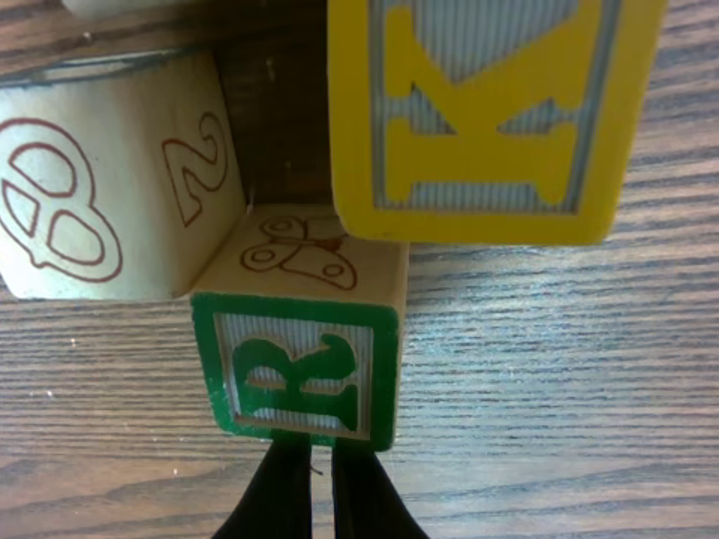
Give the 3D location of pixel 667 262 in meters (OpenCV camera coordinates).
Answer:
(0.054, -0.001, 0.089)

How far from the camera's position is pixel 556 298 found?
9.5 centimetres

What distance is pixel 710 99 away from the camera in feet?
0.244

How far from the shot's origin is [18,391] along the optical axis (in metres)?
0.131

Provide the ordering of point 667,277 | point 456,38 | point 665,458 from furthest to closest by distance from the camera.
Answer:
point 665,458
point 667,277
point 456,38

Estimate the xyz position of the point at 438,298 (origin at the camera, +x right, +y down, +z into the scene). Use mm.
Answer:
(16, 6, 98)

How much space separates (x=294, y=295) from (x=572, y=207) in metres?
0.036

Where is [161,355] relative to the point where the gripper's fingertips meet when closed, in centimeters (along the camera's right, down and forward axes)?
(-4.3, -1.3, 2.2)

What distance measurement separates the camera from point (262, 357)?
0.071 meters

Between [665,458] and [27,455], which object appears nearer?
[665,458]

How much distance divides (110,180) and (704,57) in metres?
0.084

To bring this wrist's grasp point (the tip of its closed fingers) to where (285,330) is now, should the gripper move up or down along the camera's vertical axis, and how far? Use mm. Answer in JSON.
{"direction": "up", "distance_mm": 26}

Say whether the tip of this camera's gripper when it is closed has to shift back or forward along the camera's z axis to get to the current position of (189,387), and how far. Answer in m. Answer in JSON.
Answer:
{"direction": "forward", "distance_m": 0.026}

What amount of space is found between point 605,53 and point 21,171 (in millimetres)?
67

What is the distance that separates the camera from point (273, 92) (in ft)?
0.265

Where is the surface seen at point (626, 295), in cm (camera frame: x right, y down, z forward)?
(5.0, 0.5, 9.3)

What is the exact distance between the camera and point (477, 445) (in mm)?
119

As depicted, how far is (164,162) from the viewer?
6.1 centimetres

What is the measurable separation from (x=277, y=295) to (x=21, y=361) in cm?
10.1

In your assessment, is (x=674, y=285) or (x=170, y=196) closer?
(x=170, y=196)

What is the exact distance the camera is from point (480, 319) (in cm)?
10.0

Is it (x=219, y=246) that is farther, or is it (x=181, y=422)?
(x=181, y=422)

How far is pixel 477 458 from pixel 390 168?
93 mm

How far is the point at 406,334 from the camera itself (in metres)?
0.104

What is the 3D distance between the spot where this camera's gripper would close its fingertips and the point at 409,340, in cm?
2.7

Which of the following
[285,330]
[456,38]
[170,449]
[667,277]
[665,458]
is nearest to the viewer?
[456,38]
